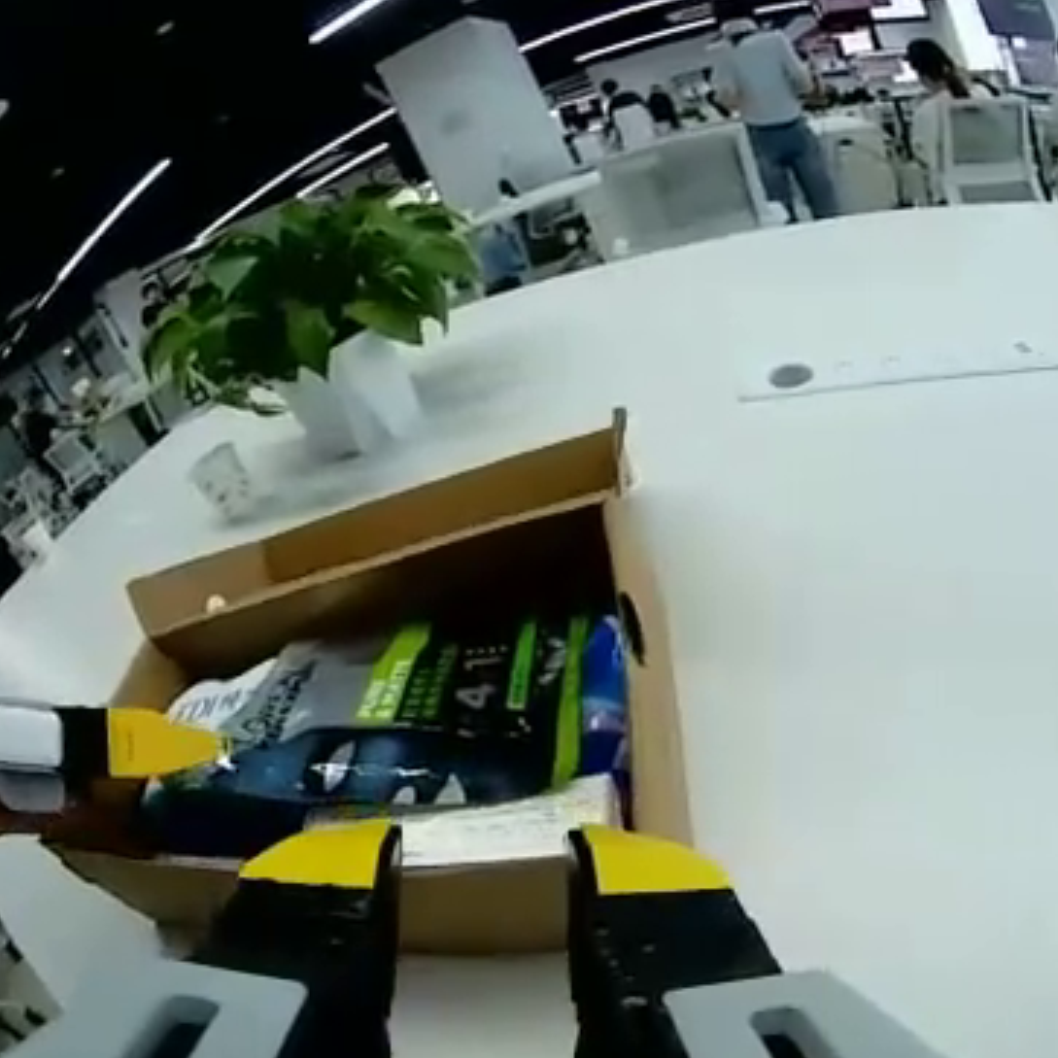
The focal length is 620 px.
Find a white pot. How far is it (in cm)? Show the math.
Position in the image: (348, 412)
Edges: (306, 430), (406, 370)
Apparent size = sqrt((406 - 306)^2 + (430 - 370)^2) = 117 px
True size ≈ 13.5 cm
Depth = focal length * true size / apparent size = 620 * 13.5 / 117 = 71.5 cm
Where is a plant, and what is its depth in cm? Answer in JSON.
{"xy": [327, 272], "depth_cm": 57.7}
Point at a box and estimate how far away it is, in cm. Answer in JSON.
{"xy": [529, 520], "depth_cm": 26.4}
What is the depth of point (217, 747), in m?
0.23
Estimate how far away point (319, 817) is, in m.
0.20
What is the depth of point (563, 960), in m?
0.19
